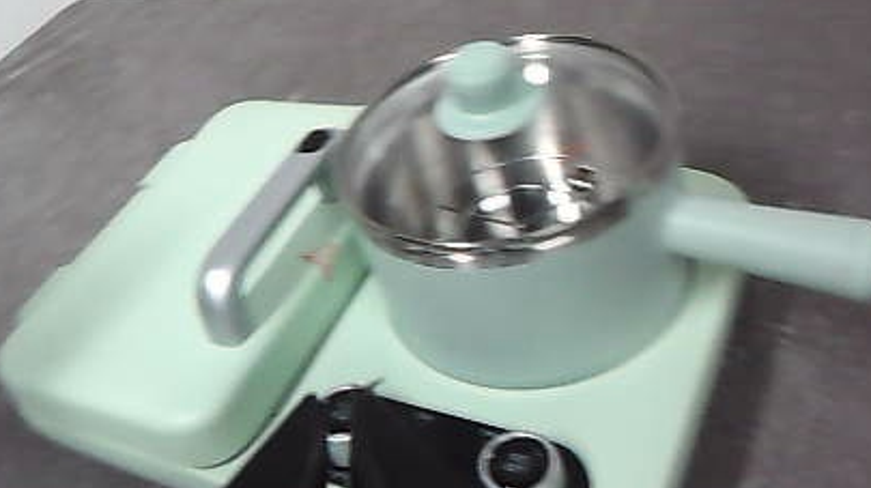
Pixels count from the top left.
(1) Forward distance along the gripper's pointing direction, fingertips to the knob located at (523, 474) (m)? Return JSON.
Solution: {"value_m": 0.222}
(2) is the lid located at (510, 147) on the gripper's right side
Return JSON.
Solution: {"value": true}
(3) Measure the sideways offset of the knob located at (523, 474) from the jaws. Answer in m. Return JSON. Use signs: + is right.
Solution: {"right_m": 0.077}
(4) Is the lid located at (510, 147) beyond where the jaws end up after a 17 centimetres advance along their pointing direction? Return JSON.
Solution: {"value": true}
